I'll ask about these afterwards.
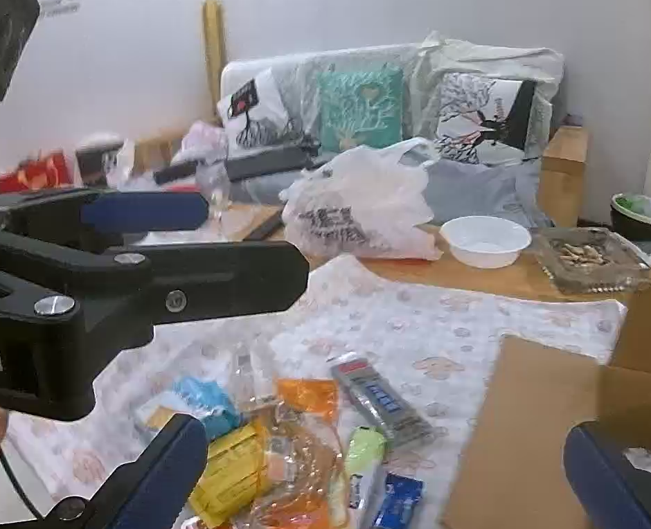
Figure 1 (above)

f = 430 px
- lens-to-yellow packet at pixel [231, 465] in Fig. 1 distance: 0.3 meters
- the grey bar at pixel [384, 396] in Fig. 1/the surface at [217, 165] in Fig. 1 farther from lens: the surface at [217, 165] in Fig. 1
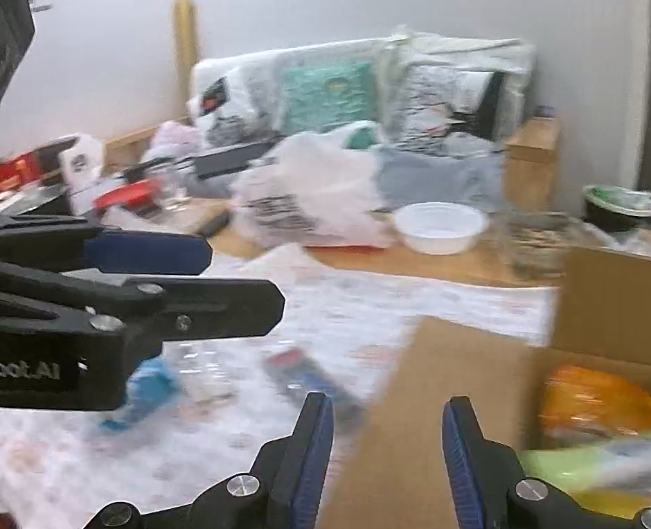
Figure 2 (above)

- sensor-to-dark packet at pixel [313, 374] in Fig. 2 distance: 0.4 meters
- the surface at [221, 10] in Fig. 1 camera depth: 2.2 meters
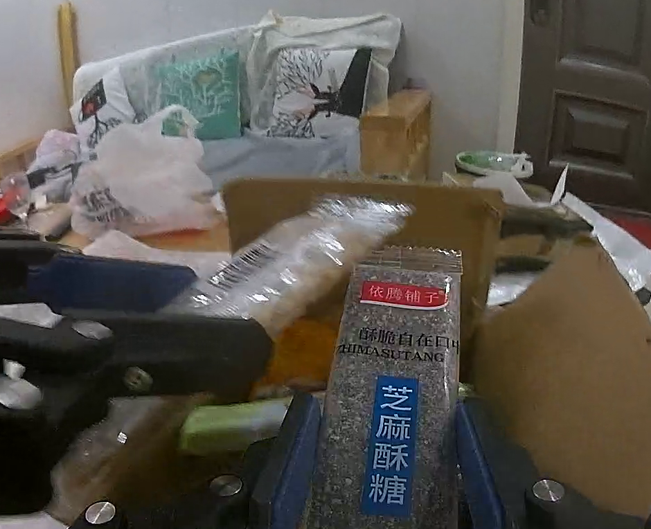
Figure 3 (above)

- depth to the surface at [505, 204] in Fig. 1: 1.2 meters
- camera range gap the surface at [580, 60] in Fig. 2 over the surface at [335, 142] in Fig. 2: 0.8 meters
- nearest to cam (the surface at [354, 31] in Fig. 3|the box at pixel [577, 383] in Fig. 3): the box at pixel [577, 383] in Fig. 3
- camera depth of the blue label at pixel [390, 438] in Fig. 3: 0.1 meters
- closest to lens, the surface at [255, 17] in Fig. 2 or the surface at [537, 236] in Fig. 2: the surface at [537, 236] in Fig. 2
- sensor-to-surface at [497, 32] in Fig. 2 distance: 1.5 meters
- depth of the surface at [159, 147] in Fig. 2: 2.0 meters
